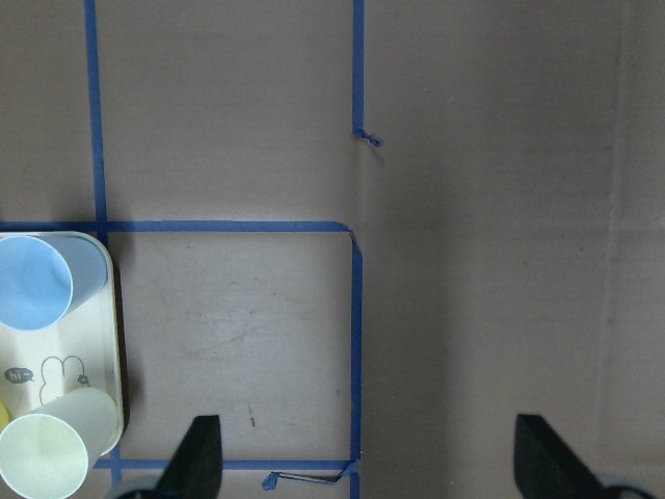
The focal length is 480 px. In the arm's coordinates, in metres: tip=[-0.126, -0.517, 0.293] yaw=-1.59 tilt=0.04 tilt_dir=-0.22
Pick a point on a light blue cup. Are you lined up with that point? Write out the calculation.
Light blue cup: pixel (49, 272)
Where the gripper would land: (348, 288)
Offset right in the picture: about -0.280 m
Offset up in the picture: about 0.022 m
Picture right, in the arm's axes = (cos(yaw), sin(yaw)) = (cos(-1.59), sin(-1.59)) = (-0.019, -1.000)
Picture up, in the arm's axes = (-sin(yaw), cos(yaw)) = (1.000, -0.019)
Move = offset right * picture right + offset up * picture up = -0.280 * (-0.019, -1.000) + 0.022 * (1.000, -0.019) = (0.027, 0.280) m
Goal = tip + move = (-0.126, -0.517) + (0.027, 0.280) = (-0.099, -0.237) m
Length of the move = sqrt(0.027^2 + 0.280^2) = 0.281 m
Lined up (within 0.02 m)? 0.281 >= 0.02, so no
